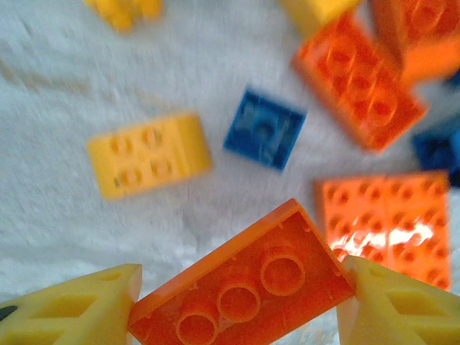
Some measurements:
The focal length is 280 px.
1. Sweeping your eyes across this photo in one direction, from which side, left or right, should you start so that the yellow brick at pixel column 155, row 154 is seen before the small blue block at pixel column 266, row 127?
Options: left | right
left
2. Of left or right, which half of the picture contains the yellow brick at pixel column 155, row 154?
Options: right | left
left
